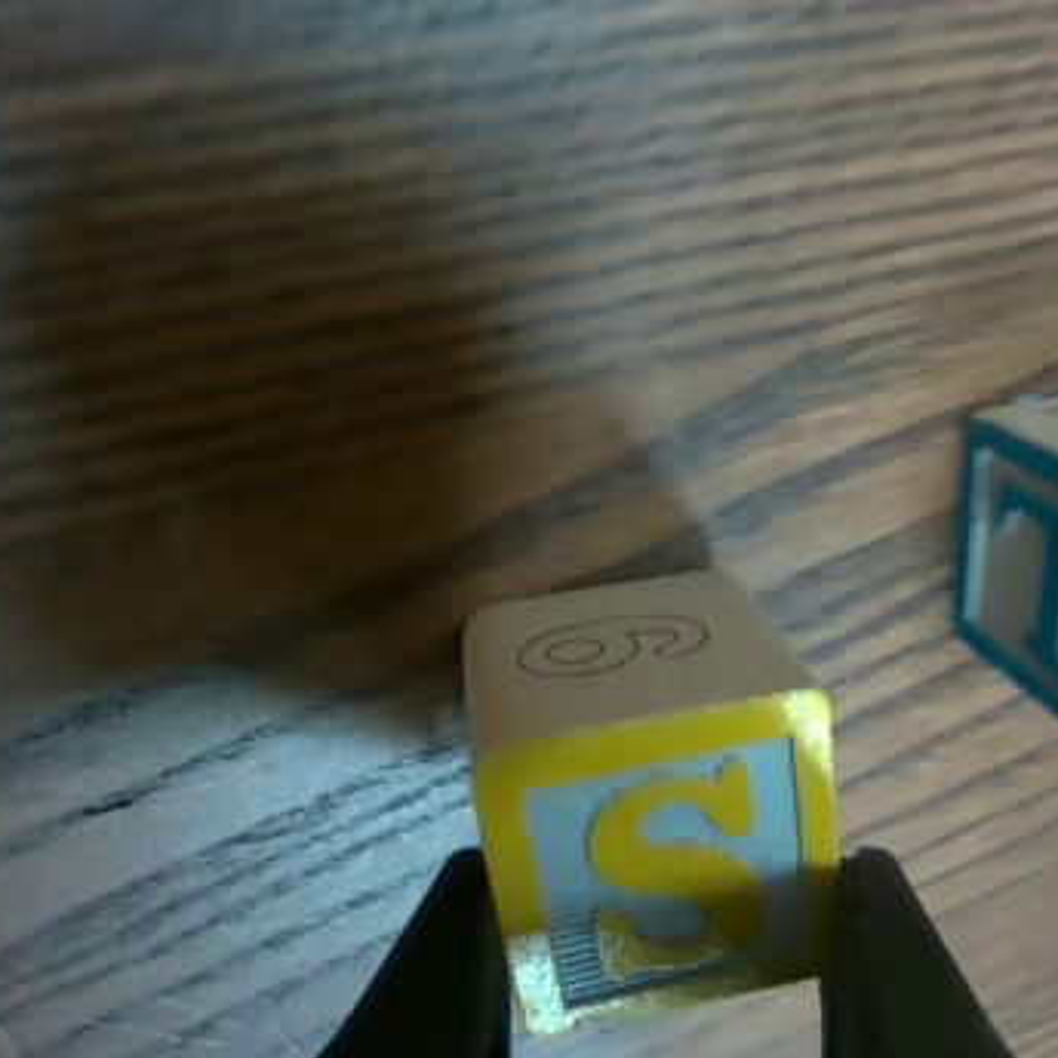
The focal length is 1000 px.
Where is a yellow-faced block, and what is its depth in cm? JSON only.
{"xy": [653, 733], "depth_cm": 7.9}
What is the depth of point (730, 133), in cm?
9.4
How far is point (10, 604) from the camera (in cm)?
9.1
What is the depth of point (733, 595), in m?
0.103
